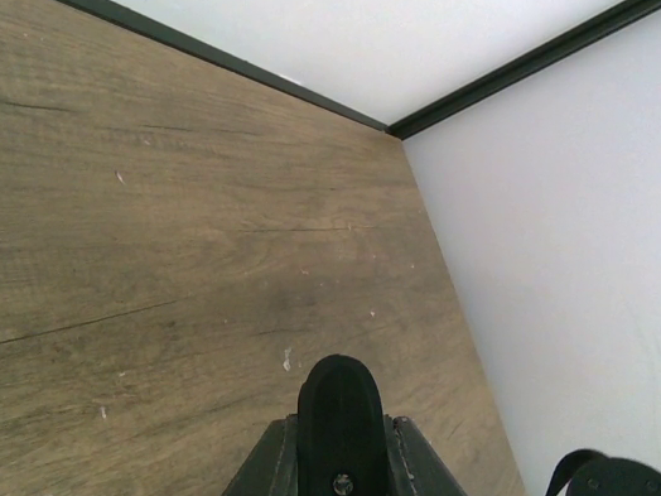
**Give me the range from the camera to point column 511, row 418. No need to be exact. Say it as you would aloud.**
Eighty-four centimetres.

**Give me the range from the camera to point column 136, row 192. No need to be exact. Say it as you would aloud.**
Thirty-four centimetres.

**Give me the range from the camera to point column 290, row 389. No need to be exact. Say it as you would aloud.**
Forty centimetres.

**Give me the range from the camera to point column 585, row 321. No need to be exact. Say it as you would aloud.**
Seventy-nine centimetres.

